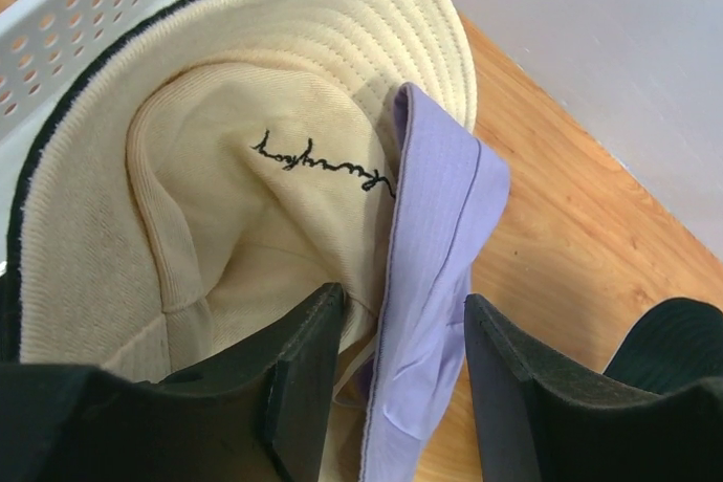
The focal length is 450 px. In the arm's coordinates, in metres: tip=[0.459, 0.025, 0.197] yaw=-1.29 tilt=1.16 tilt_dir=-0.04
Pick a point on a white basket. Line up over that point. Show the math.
White basket: at (19, 63)
Going straight down, the gripper lands at: (403, 299)
Gap right in the image ≈ -0.122 m
Gap up in the image ≈ 0.099 m
Image right, in the arm's axes = (cos(yaw), sin(yaw)) = (cos(-1.29), sin(-1.29)) = (0.277, -0.961)
Image up, in the arm's axes = (-sin(yaw), cos(yaw)) = (0.961, 0.277)
Move = gap right · image right + gap up · image up = -0.122 · (0.277, -0.961) + 0.099 · (0.961, 0.277) = (0.061, 0.145) m
Target = tip + move = (0.459, 0.025) + (0.061, 0.145) = (0.520, 0.170) m
Distance to move = √(0.061² + 0.145²) = 0.157 m
Lined up before the move (within 0.02 m)? 0.157 ≥ 0.02, so no
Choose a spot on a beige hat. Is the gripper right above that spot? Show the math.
Beige hat: at (206, 185)
Going straight down, the gripper lands at: (403, 299)
Gap right in the image ≈ -0.059 m
Gap up in the image ≈ 0.034 m
Image right, in the arm's axes = (cos(yaw), sin(yaw)) = (cos(-1.29), sin(-1.29)) = (0.277, -0.961)
Image up, in the arm's axes = (-sin(yaw), cos(yaw)) = (0.961, 0.277)
Move = gap right · image right + gap up · image up = -0.059 · (0.277, -0.961) + 0.034 · (0.961, 0.277) = (0.016, 0.066) m
Target = tip + move = (0.459, 0.025) + (0.016, 0.066) = (0.475, 0.091) m
Distance to move = √(0.016² + 0.066²) = 0.068 m
Lined up (within 0.02 m)? 0.068 ≥ 0.02, so no
